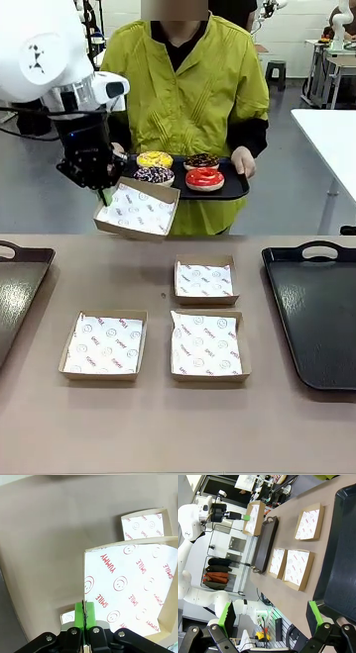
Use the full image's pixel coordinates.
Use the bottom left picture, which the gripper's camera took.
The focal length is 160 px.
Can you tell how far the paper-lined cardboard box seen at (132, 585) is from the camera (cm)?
Approximately 16.7 centimetres

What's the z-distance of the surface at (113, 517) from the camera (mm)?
Approximately 361 millimetres

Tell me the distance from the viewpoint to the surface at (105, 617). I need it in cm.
Approximately 17.1 centimetres

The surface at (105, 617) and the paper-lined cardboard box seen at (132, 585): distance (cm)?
Approximately 4.5 centimetres

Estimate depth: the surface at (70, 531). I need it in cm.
Approximately 35.0 centimetres

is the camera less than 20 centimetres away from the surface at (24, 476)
No

